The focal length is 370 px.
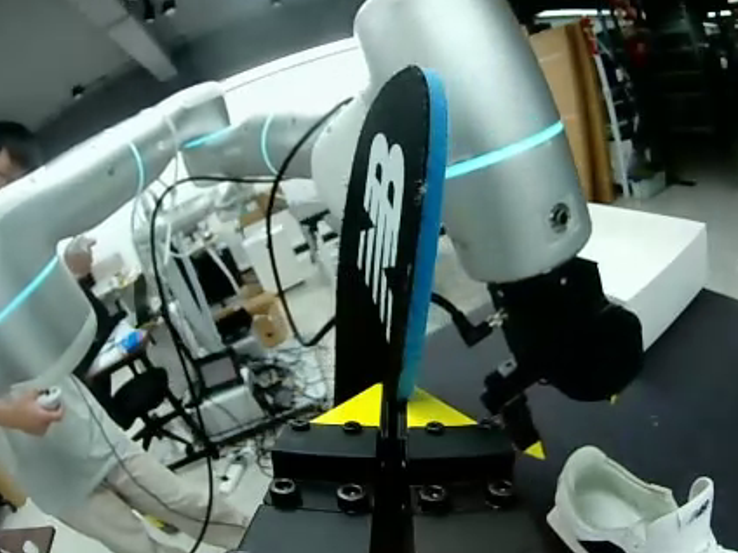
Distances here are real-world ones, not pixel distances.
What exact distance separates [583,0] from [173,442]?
6.229 meters

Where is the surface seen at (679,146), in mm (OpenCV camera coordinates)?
(3714, -1518, 3052)

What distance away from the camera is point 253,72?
4046 millimetres

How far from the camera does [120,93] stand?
12.178ft

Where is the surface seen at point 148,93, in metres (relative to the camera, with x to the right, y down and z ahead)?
(-3.008, -2.379, 3.850)

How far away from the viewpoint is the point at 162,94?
12.861 ft

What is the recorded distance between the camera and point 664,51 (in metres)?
2.534

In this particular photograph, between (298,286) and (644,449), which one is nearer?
(644,449)

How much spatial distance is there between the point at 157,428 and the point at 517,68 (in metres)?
2.498

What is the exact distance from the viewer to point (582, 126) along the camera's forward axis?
271.7cm

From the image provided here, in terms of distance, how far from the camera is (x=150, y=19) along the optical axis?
2.411 meters

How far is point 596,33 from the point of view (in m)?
2.287

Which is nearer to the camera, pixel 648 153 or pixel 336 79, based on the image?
pixel 648 153

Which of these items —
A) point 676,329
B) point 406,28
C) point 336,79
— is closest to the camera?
point 406,28

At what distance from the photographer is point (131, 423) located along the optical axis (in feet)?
5.787

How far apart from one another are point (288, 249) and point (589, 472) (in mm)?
3740

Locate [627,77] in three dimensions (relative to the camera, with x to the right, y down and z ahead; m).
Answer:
(2.321, -1.792, 2.368)

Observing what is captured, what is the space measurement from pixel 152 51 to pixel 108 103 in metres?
1.575

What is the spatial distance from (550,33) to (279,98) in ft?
11.139

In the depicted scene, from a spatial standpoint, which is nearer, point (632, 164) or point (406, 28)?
point (406, 28)

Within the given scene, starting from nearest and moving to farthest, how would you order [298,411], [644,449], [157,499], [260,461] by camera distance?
[644,449]
[157,499]
[260,461]
[298,411]

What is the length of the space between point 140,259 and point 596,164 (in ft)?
11.925

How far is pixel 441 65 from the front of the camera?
0.164 m
